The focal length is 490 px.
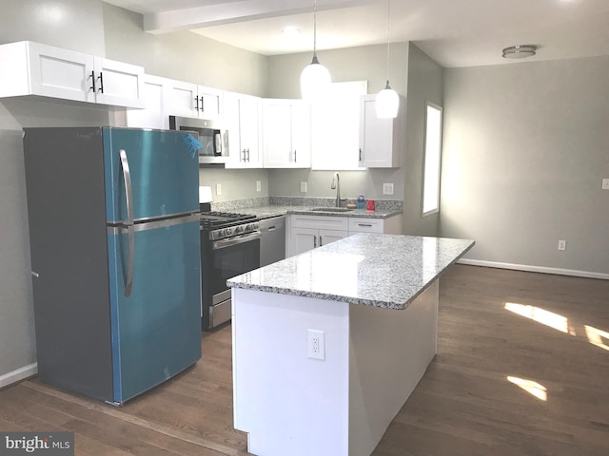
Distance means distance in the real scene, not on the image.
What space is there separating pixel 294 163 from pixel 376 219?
1.22 meters

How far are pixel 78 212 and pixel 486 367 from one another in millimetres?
2829

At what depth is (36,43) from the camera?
2.85 m

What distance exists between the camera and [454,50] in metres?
5.41

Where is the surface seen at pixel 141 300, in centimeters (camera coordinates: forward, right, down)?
(290, -96, 43)

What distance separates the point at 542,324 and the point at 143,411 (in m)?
3.34

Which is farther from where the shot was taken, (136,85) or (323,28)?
(323,28)

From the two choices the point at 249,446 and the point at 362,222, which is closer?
the point at 249,446

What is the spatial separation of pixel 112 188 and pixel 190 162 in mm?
641

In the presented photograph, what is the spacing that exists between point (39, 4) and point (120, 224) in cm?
163

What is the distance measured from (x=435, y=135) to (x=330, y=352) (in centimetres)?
496

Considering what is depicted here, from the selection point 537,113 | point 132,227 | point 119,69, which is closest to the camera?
point 132,227

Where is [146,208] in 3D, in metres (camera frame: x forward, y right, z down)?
(2.89, -0.93, -0.11)

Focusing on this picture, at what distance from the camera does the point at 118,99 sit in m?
3.33

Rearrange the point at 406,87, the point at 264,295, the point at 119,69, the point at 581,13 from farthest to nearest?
the point at 406,87
the point at 581,13
the point at 119,69
the point at 264,295

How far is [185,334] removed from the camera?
10.7 feet

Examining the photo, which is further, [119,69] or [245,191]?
[245,191]

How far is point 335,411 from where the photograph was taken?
2082 mm

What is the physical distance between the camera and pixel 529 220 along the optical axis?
20.3 ft

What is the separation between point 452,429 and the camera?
2598 mm

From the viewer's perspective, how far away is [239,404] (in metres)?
2.34

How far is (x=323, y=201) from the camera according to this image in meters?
5.61

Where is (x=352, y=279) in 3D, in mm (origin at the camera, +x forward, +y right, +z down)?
(2189, 214, 231)
